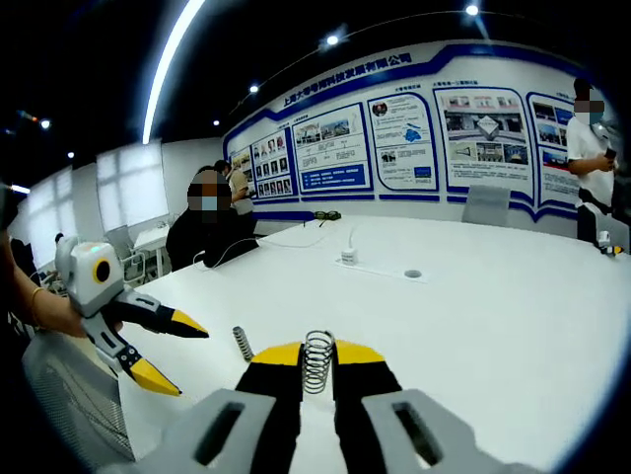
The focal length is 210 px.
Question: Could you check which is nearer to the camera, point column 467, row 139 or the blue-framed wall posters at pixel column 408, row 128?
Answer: point column 467, row 139

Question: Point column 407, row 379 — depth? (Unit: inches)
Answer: 7.5

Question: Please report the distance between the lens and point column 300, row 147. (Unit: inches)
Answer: 109.0

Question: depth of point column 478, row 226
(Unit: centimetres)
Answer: 71.4

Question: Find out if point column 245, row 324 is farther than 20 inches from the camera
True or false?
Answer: False.

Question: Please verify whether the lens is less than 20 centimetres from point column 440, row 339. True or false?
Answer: False.

